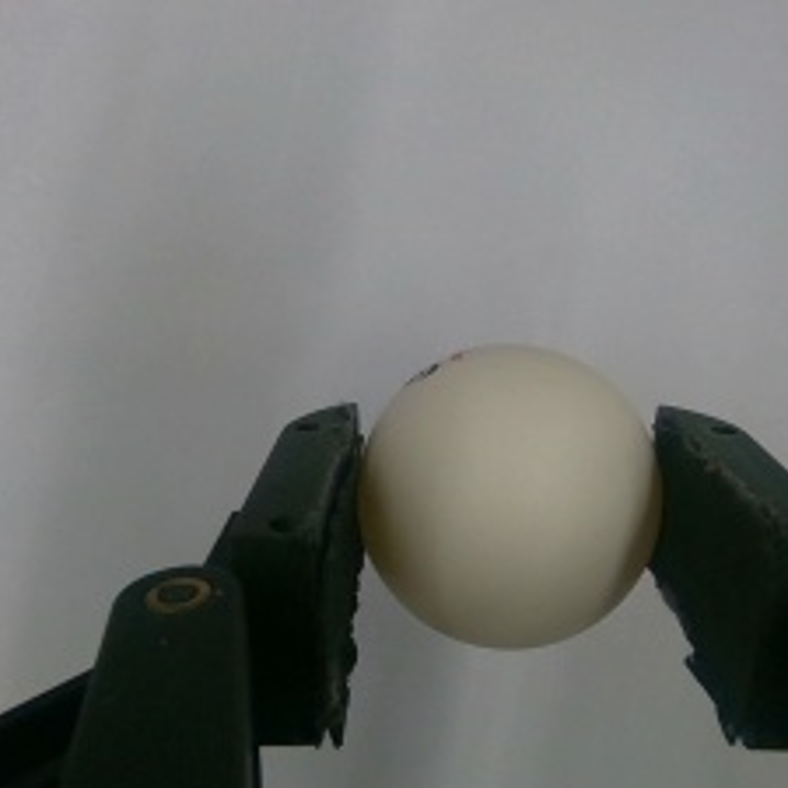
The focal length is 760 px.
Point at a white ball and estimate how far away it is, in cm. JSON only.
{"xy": [509, 467], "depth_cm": 7.9}
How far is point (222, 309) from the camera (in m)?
0.185
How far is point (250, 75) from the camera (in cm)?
18.9
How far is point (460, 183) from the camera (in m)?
0.182
